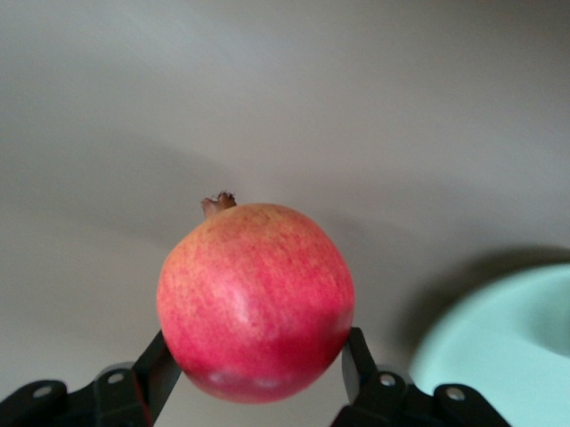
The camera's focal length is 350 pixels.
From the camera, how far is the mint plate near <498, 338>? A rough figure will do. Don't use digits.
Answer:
two hundred seventy-seven millimetres
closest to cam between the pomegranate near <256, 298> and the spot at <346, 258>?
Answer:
the pomegranate near <256, 298>
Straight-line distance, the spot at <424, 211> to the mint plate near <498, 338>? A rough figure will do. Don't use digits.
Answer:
one hundred twenty-five millimetres
